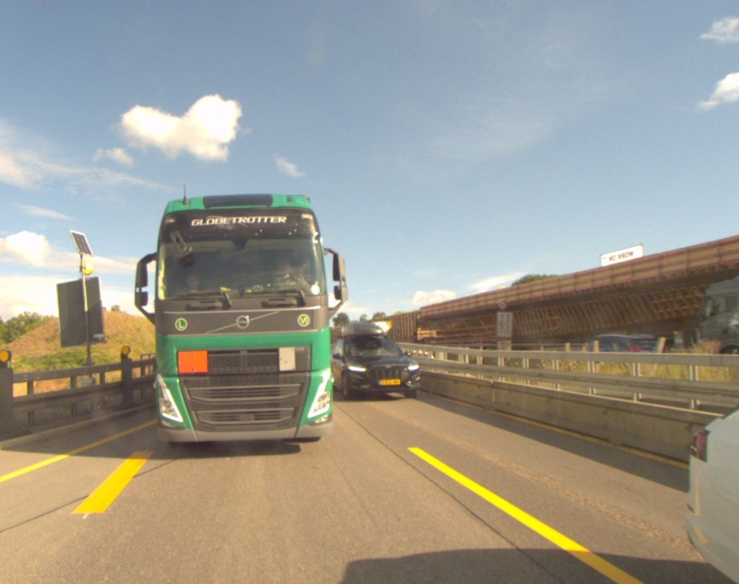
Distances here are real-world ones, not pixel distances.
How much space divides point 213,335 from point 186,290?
2.26m

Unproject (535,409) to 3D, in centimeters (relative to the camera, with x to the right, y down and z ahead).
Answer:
(275, 210, 1079)

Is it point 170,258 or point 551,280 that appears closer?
point 170,258

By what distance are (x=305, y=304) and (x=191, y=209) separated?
2064mm

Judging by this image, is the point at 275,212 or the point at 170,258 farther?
the point at 275,212

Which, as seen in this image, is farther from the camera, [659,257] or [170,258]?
[659,257]

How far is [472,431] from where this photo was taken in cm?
1035

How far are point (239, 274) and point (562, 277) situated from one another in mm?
37474

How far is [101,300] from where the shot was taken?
12433mm

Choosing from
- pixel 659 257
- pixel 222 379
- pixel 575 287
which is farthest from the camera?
pixel 575 287

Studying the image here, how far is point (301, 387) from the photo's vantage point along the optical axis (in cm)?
783

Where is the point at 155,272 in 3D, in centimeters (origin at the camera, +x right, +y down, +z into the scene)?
(-291, -30, 724)

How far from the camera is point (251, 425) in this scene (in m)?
7.00

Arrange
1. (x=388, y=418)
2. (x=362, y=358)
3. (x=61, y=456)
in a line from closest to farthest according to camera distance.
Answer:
(x=61, y=456), (x=388, y=418), (x=362, y=358)

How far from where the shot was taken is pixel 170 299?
27.0ft

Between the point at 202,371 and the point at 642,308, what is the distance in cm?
3782

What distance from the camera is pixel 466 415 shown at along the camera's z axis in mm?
12451

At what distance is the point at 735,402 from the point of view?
3544mm

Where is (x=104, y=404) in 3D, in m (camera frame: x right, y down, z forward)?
(-6.25, 2.59, 12.10)

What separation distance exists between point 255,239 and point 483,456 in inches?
170

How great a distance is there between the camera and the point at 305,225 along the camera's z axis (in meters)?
8.54

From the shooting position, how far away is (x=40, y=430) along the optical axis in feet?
31.2

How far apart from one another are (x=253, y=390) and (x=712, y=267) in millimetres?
30531
